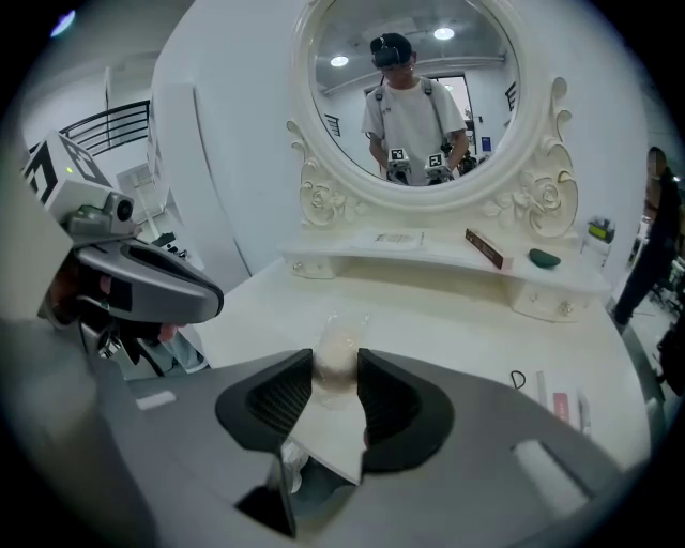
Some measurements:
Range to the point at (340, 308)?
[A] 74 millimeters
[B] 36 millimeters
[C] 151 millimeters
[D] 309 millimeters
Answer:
[D]
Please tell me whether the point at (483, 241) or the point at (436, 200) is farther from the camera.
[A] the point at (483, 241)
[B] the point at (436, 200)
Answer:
[B]
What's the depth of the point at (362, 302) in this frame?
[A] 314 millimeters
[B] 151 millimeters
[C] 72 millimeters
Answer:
[A]
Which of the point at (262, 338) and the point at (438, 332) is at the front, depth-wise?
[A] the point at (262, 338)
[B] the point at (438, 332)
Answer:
[B]
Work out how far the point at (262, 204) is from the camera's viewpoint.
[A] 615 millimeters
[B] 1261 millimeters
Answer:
[A]
